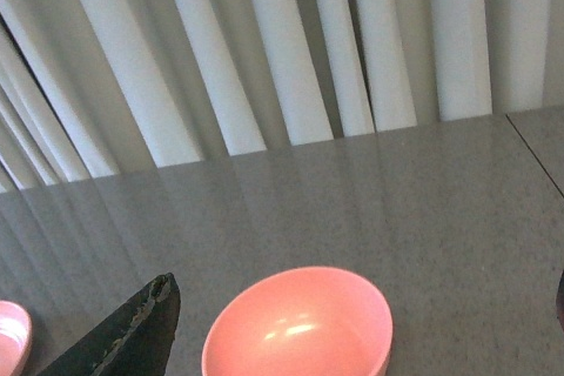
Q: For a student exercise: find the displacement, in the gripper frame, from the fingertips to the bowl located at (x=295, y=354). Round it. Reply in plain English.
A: For the jaws to reach the bowl located at (x=295, y=354), they need to travel 0.02 metres to the left, 0.24 metres down and 0.18 metres forward.
